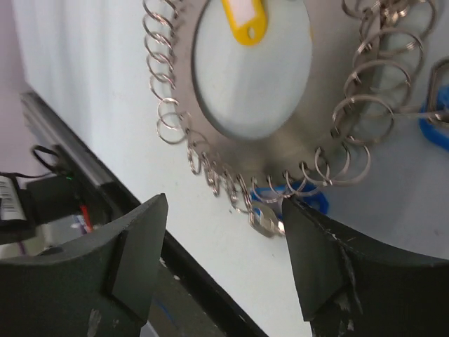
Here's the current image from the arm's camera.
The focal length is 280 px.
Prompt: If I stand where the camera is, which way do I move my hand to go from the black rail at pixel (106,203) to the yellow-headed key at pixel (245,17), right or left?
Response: right

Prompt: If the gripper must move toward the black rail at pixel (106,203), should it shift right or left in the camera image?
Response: left

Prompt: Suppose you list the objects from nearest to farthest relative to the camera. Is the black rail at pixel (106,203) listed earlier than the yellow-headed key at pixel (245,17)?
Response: no

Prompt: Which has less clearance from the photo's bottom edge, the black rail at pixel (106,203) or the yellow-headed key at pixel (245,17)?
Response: the black rail

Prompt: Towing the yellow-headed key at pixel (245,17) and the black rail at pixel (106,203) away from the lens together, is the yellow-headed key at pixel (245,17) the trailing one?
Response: yes

